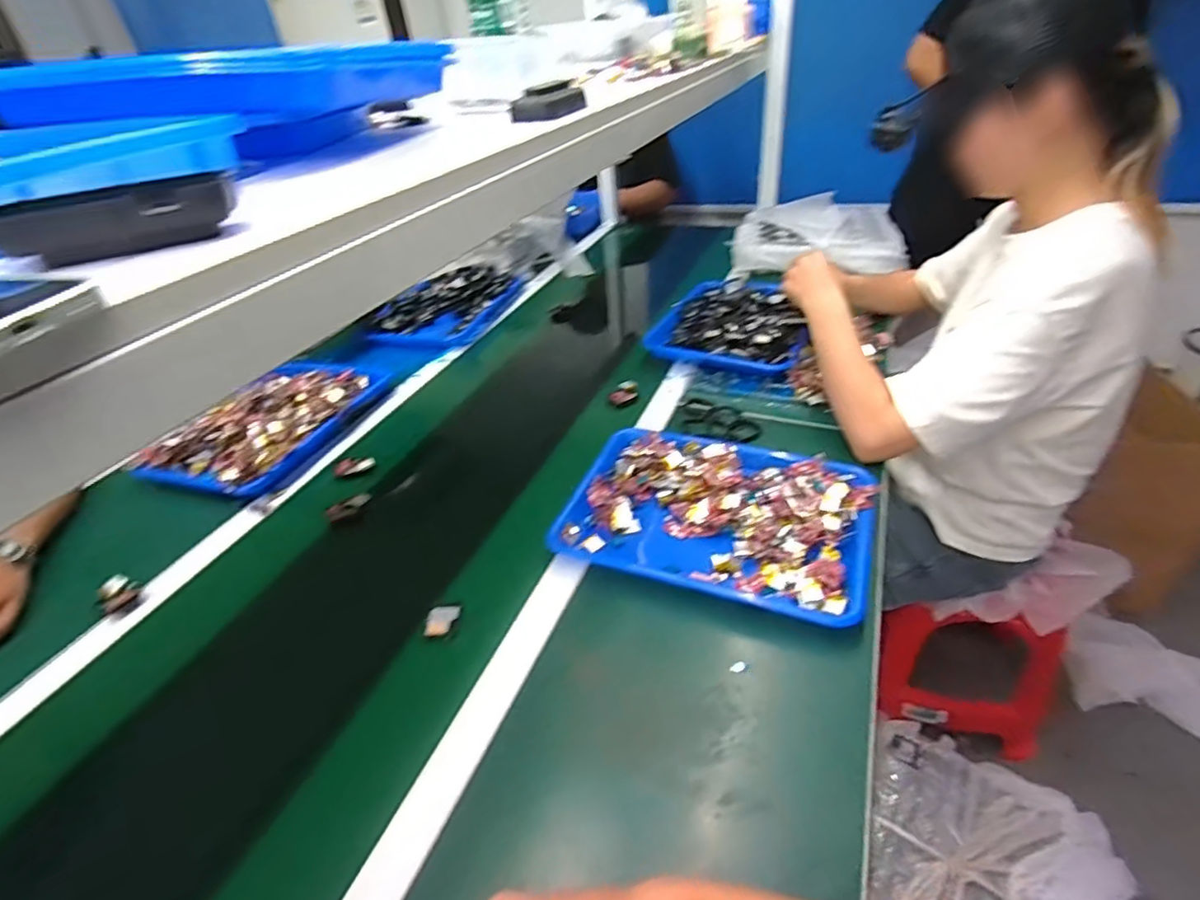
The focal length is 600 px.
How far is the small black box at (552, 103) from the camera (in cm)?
61.0
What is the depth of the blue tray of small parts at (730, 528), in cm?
70.6
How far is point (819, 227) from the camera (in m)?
1.295
